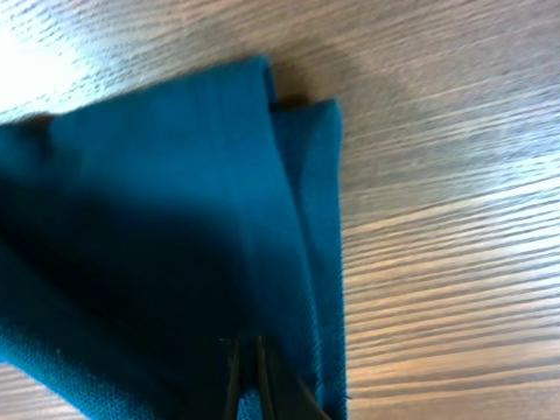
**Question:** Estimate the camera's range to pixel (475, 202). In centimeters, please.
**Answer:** Close to 18.9 centimeters.

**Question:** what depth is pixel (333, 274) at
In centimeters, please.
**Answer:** 18.6 centimeters, roughly.

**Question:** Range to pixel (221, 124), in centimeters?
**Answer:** That's 16.7 centimeters.

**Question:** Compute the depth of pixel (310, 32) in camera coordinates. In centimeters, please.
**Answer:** That's 15.7 centimeters.

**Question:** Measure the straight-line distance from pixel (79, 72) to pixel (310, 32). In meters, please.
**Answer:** I'd say 0.108 meters.

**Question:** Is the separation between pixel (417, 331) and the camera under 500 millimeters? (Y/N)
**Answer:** Y

